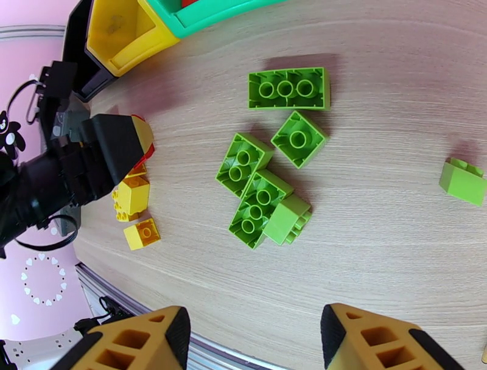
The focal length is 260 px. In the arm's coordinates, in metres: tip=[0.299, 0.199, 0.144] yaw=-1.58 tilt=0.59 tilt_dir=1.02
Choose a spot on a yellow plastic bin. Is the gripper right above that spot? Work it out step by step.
Yellow plastic bin: at (127, 32)
Going straight down, the gripper lands at: (335, 223)
Gap right in the picture ≈ -0.258 m
Gap up in the picture ≈ 0.233 m
Picture right, in the arm's axes = (cos(yaw), sin(yaw)) = (cos(-1.58), sin(-1.58)) = (-0.009, -1.000)
Picture up, in the arm's axes = (-sin(yaw), cos(yaw)) = (1.000, -0.009)
Move = gap right × picture right + gap up × picture up = -0.258 × (-0.009, -1.000) + 0.233 × (1.000, -0.009) = (0.235, 0.256) m
Goal = tip + move = (0.299, 0.199) + (0.235, 0.256) = (0.534, 0.455) m
Length of the move = √(0.235² + 0.256²) = 0.348 m
Lined up (within 0.02 m)? 0.348 ≥ 0.02, so no
